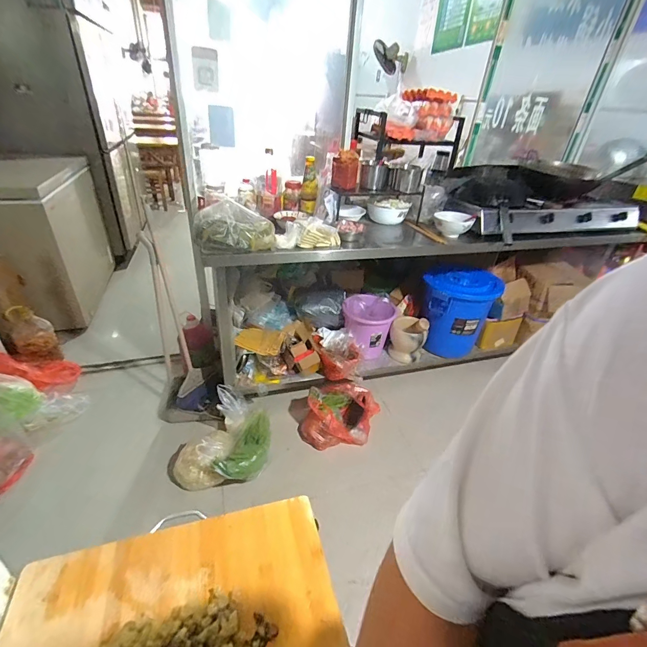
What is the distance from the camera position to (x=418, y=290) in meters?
2.050

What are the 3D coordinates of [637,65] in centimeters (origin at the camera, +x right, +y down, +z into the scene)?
(172.9, -142.5, 195.1)

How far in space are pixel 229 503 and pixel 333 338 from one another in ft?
2.703

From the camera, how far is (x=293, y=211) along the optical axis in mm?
1500

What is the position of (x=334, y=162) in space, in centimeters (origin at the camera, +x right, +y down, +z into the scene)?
(4.8, -67.1, 147.2)

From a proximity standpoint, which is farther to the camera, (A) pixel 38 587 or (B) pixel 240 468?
(B) pixel 240 468

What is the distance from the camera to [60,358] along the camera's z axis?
1777mm

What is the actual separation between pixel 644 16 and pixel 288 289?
220.9 cm

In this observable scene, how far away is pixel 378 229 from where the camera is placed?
1.504 meters

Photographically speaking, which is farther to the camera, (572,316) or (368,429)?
(368,429)

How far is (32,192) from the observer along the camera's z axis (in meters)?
1.642

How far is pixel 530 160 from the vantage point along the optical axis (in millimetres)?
1862

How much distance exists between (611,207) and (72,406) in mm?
2643

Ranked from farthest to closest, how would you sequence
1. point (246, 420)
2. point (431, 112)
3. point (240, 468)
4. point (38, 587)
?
point (431, 112), point (246, 420), point (240, 468), point (38, 587)

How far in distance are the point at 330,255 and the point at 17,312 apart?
5.051 feet

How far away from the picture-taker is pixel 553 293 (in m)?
1.784

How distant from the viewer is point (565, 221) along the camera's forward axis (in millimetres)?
1596

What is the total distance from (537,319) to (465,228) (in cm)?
72.2

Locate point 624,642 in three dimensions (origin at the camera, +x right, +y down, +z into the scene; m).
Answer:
(0.111, 0.118, 0.130)

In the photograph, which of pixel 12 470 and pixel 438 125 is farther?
pixel 438 125

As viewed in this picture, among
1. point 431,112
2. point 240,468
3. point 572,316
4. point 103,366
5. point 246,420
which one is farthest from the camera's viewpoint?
point 103,366

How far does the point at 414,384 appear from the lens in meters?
1.817

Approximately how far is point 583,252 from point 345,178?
1.254 metres
